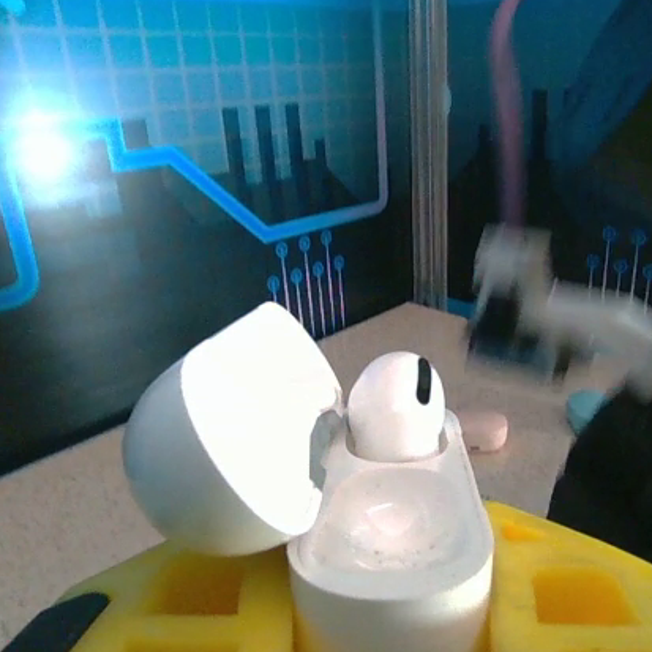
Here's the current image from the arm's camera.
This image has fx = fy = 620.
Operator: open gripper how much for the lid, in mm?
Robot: 20 mm
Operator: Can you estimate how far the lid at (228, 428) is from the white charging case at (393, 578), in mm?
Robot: 21 mm
